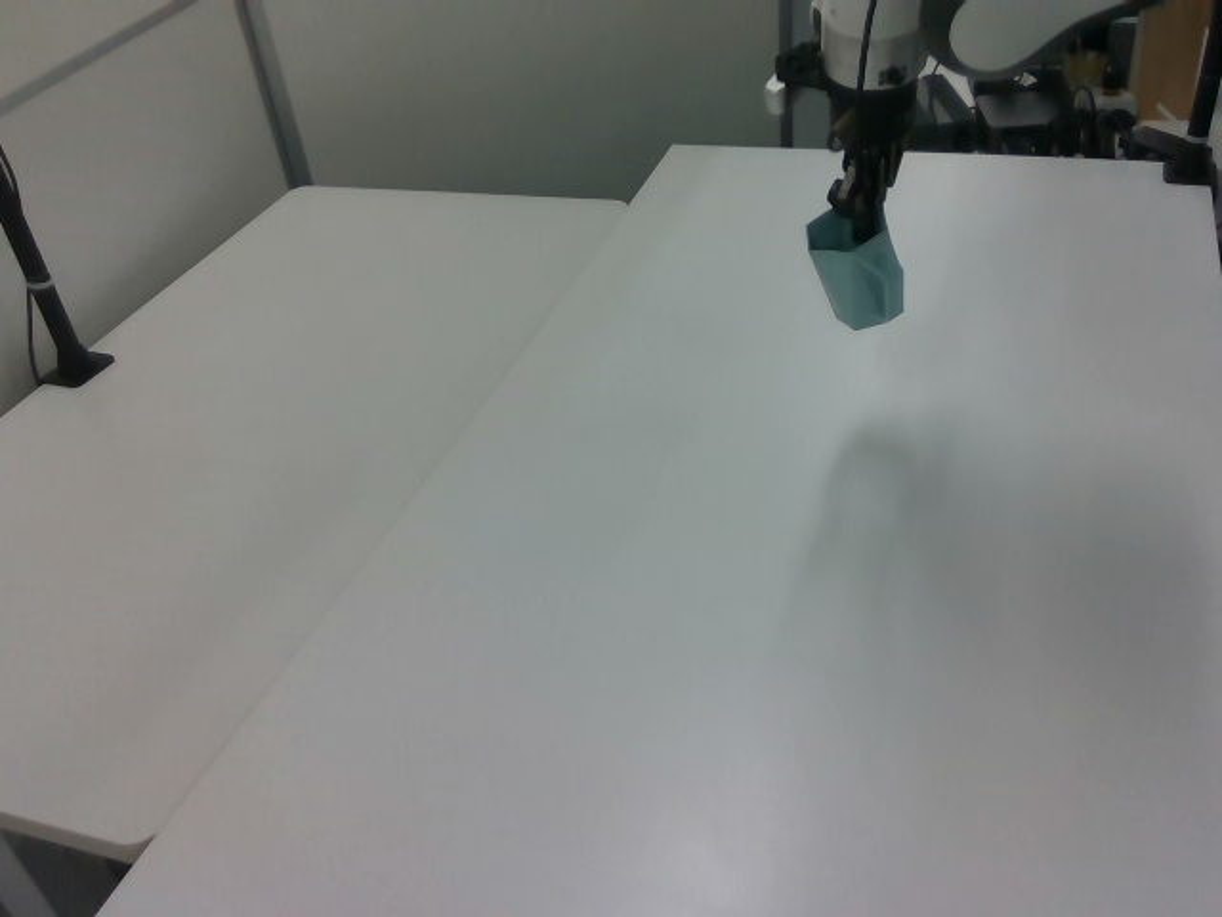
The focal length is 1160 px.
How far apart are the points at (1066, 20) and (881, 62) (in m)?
0.168
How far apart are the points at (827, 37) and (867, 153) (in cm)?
11.5
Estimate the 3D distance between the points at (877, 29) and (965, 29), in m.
0.119
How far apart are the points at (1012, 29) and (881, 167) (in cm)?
23.9
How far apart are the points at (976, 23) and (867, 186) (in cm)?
26.5
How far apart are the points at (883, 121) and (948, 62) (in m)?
0.142
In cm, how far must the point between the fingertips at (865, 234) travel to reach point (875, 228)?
1.1
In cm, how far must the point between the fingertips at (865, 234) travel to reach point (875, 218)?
2.0
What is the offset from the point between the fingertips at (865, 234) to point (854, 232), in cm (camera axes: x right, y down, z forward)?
-1.5, 0.1, -1.5
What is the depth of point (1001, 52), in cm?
85.2
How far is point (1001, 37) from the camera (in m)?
0.842
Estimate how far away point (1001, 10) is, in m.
0.831
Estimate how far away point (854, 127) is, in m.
1.030
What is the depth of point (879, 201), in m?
1.132
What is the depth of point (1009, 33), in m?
0.840
